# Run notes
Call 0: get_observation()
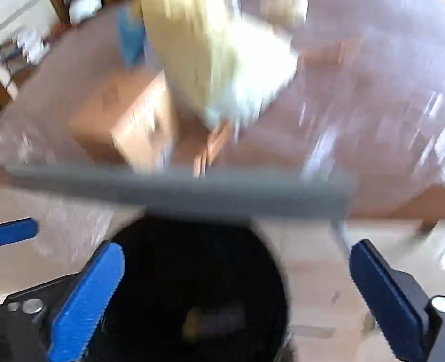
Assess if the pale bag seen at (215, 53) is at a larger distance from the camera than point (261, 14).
no
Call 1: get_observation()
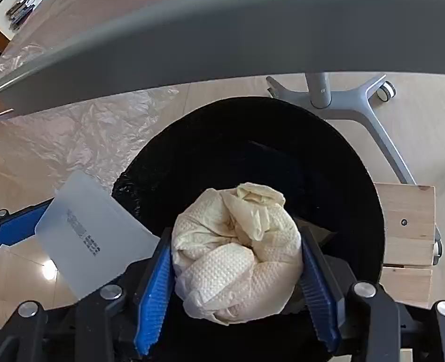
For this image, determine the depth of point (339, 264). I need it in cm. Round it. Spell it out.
nine centimetres
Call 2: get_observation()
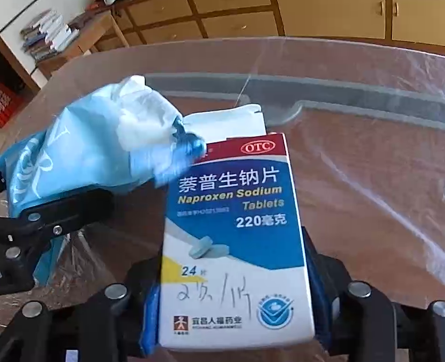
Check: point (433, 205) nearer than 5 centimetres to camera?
no
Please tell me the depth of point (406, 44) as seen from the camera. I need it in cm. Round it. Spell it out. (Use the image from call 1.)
seven centimetres
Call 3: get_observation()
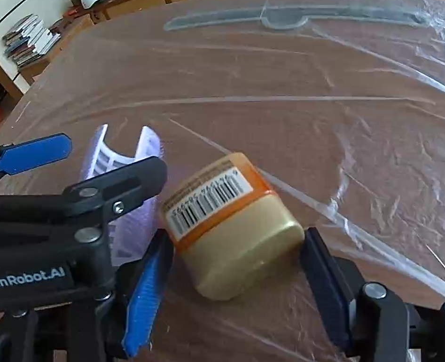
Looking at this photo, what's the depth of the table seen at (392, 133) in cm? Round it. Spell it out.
fourteen centimetres
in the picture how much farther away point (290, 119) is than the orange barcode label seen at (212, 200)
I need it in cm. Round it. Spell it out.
seven centimetres
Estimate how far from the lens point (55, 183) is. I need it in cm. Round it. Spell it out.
twenty centimetres
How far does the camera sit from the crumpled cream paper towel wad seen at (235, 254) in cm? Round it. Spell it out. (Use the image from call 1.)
ten centimetres
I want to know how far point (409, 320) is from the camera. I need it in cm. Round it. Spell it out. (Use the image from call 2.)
seven centimetres
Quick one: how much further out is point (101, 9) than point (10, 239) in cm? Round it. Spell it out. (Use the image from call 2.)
one hundred forty-eight centimetres
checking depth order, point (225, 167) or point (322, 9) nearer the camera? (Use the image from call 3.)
point (225, 167)
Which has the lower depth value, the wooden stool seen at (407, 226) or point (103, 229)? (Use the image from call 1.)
point (103, 229)
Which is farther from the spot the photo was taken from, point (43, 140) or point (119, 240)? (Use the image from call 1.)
point (43, 140)
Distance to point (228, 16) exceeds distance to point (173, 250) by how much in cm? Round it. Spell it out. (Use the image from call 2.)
one hundred thirty-one centimetres
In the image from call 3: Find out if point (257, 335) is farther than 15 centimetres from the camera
no
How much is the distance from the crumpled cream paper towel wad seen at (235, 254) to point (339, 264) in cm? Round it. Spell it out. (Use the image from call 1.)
four centimetres
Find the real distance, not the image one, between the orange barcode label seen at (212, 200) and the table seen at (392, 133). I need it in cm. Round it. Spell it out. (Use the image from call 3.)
eleven centimetres
